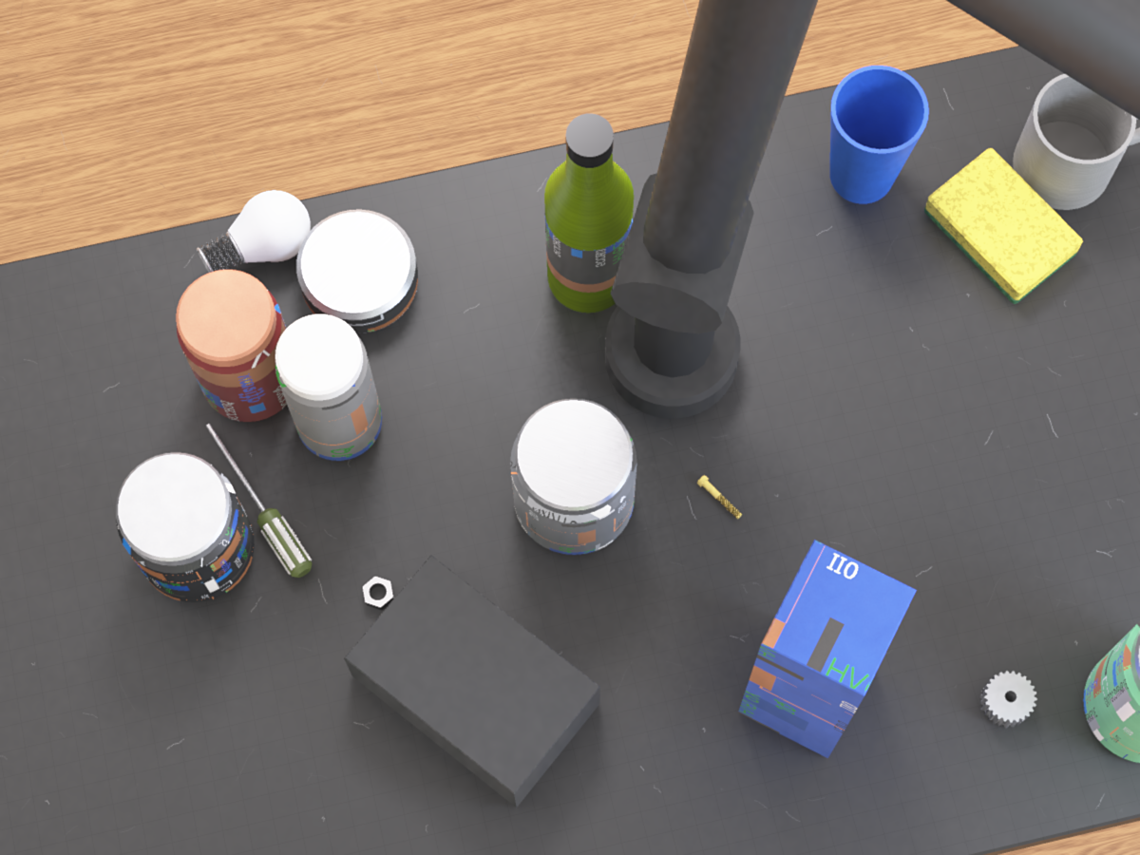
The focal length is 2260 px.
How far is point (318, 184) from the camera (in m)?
2.67
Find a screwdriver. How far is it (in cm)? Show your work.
Position in the image: (275, 527)
Endpoints: (208, 425), (305, 574)
Span in pixels = sqrt((305 - 208)^2 + (574 - 425)^2) = 178 px
Actual span ≈ 13.1 cm
Distance = focal length * actual span / span in pixels = 2260 * 13.1 / 178 = 166.3 cm
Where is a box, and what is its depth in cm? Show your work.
Position in the image: (824, 648)
Endpoints: (771, 624), (873, 675)
Span in pixels = sqrt((873 - 771)^2 + (675 - 624)^2) = 114 px
Actual span ≈ 6.7 cm
Distance = focal length * actual span / span in pixels = 2260 * 6.7 / 114 = 132.8 cm
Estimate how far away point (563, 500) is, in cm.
147.7
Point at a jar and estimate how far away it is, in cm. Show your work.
Position in the image: (184, 527)
Endpoints: (130, 554), (239, 500)
Span in pixels = sqrt((239 - 130)^2 + (554 - 500)^2) = 122 px
Actual span ≈ 7.9 cm
Distance = focal length * actual span / span in pixels = 2260 * 7.9 / 122 = 146.3 cm
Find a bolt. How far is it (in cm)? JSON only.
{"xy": [718, 496], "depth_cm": 158.1}
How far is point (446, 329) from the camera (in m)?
1.63
